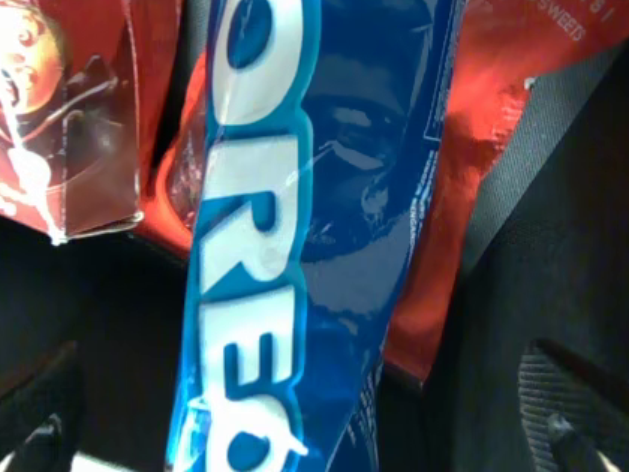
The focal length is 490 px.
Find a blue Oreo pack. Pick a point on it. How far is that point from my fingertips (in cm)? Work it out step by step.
Where the fingertips would meet: pixel (295, 378), depth ≈ 9.5 cm
Blue Oreo pack: pixel (339, 5), depth ≈ 6.2 cm
Ahead = object depth − fingertip depth = 6.2 − 9.5 = -3.3 cm
Right of the fingertips ≈ 0.6 cm
Down from the fingertips ≈ -6.0 cm
Total distance = √(ahead² + right² + down²) = √((-3.3)² + 0.6² + (-6.0)²) = 6.9 cm
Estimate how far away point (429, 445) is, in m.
0.144
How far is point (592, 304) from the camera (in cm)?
10.3
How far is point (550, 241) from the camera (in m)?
0.127
